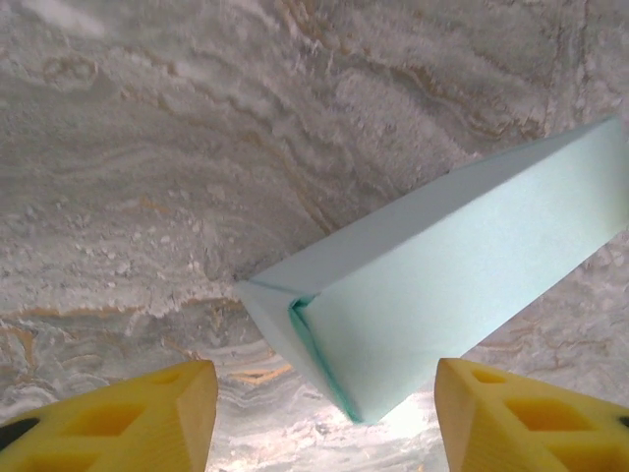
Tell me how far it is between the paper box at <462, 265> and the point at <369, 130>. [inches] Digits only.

5.2

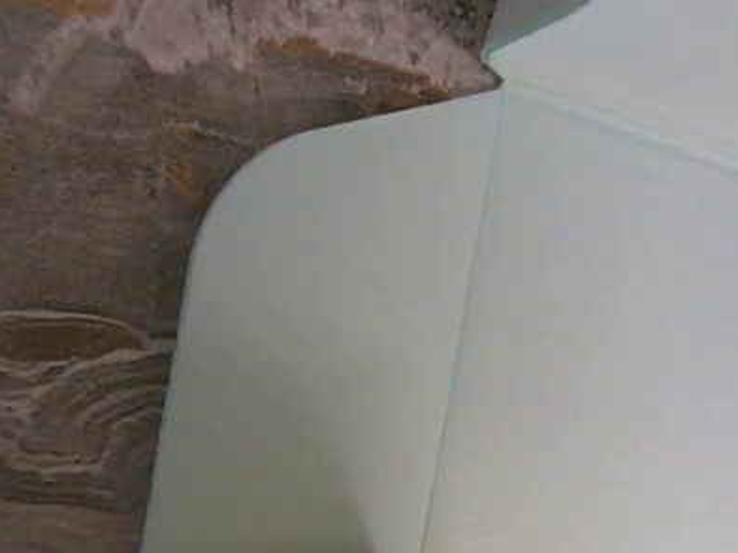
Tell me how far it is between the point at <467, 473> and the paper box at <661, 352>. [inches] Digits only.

1.4

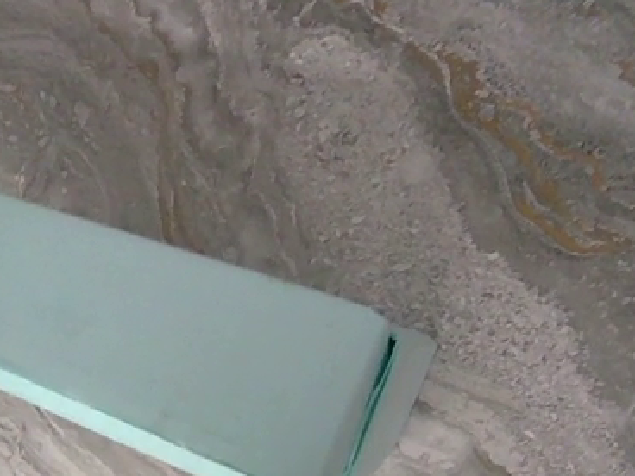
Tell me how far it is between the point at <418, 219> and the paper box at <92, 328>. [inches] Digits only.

5.3

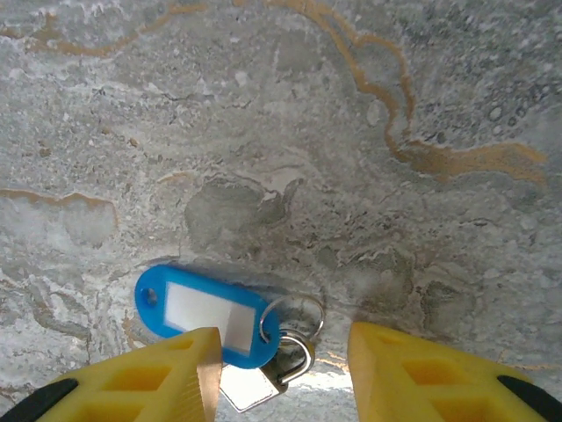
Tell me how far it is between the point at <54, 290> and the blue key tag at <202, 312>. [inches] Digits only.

2.4

